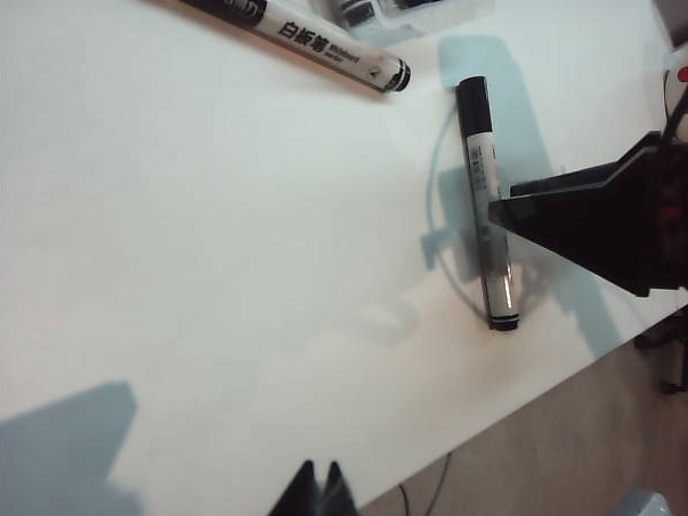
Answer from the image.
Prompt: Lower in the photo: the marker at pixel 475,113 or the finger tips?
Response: The finger tips are lower in the photo.

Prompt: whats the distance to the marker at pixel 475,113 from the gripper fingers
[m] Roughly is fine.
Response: 0.24 m from the fingertips.

